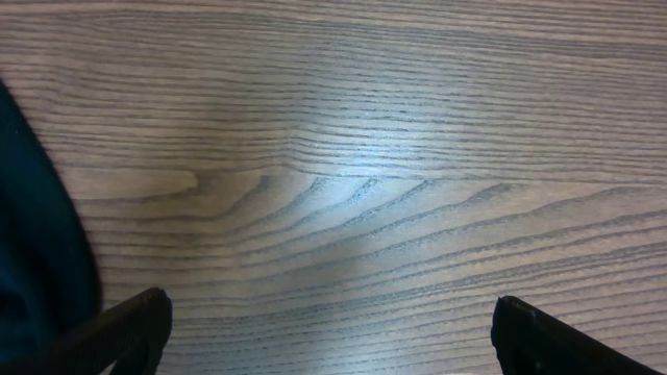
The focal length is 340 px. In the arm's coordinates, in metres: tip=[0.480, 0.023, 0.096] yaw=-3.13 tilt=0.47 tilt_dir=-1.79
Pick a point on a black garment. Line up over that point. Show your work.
Black garment: pixel (49, 282)
Spot straight below the gripper: (313, 247)
Offset right in the image ~ -0.127 m
Offset up in the image ~ -0.013 m
Image right, in the arm's axes = (cos(yaw), sin(yaw)) = (cos(-3.13), sin(-3.13)) = (-1.000, -0.012)
Image up, in the arm's axes = (-sin(yaw), cos(yaw)) = (0.012, -1.000)
Move = offset right * image right + offset up * image up = -0.127 * (-1.000, -0.012) + (-0.013) * (0.012, -1.000) = (0.127, 0.015) m
New position = tip + move = (0.480, 0.023) + (0.127, 0.015) = (0.607, 0.038) m
Length of the move = sqrt(0.127**2 + 0.015**2) = 0.128 m
Lined up before moving (within 0.02 m)? 0.128 >= 0.02, so no
